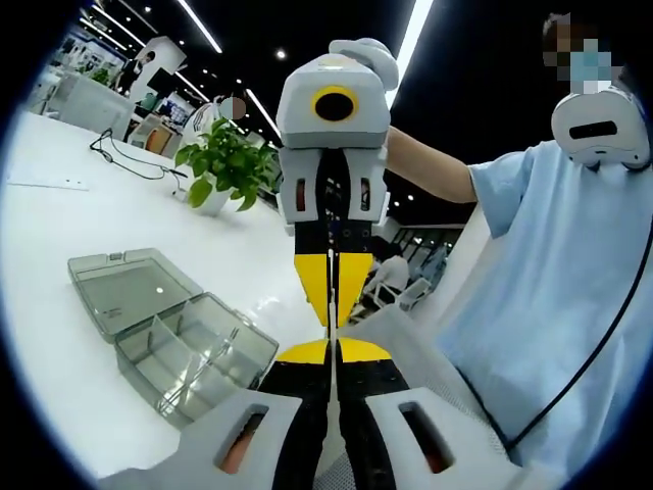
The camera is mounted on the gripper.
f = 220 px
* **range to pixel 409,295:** 252.6 cm.
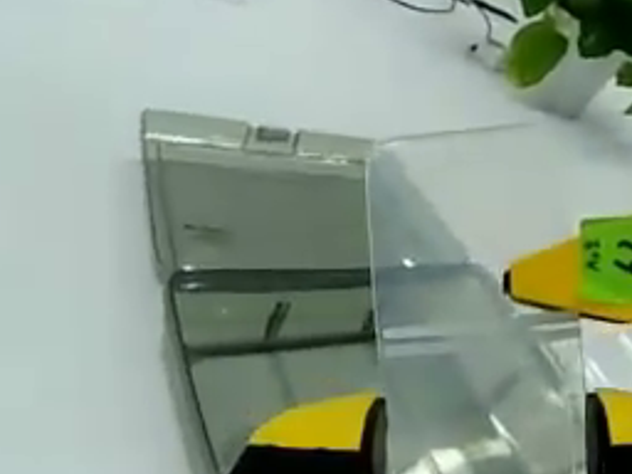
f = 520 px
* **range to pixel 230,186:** 26.2 cm.
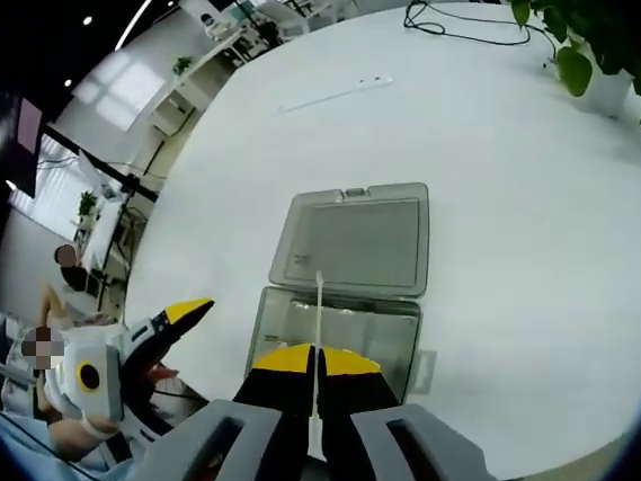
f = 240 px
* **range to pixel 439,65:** 31.4 cm.
